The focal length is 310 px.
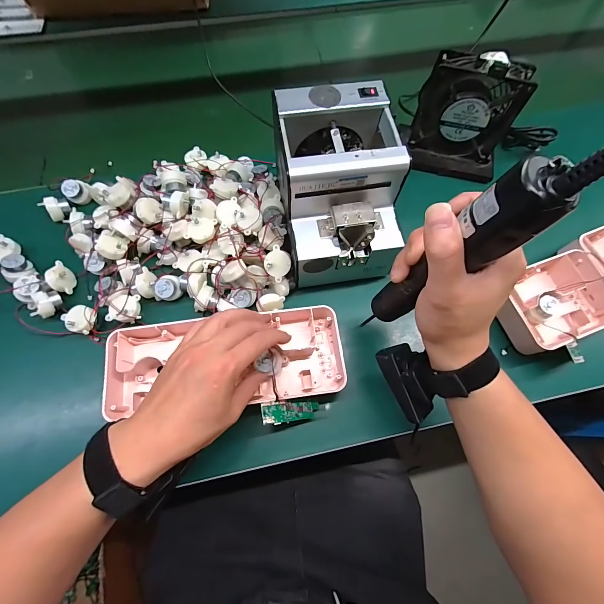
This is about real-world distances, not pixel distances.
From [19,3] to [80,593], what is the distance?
139.8 centimetres

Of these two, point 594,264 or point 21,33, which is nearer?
point 594,264

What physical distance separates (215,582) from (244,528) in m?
0.058

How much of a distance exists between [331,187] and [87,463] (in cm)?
31.7

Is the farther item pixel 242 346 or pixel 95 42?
pixel 95 42

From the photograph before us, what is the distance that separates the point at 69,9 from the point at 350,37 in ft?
2.582

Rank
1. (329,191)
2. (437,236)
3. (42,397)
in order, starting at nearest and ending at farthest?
(437,236)
(329,191)
(42,397)

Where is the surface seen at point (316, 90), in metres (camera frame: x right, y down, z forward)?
(0.015, -0.229, 0.338)

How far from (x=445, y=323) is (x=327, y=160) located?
0.633 feet

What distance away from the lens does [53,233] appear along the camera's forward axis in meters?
0.437

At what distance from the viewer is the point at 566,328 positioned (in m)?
0.396

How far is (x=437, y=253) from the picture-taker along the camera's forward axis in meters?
0.202

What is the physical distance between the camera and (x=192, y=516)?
40.7 centimetres

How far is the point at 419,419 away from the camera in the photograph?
0.290 m

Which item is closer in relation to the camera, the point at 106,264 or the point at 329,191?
the point at 329,191

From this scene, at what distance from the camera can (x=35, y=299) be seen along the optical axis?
370 millimetres

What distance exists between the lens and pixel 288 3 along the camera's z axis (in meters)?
0.671

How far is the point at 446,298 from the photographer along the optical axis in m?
0.214

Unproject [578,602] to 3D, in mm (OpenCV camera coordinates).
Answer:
(199, 216, 225)

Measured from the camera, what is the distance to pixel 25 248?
1.380ft

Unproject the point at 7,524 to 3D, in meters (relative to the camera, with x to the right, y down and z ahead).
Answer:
(-0.214, 0.162, 0.227)

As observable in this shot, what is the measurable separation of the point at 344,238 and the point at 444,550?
925 mm

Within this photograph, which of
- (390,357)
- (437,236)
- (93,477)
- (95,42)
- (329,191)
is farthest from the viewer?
(95,42)
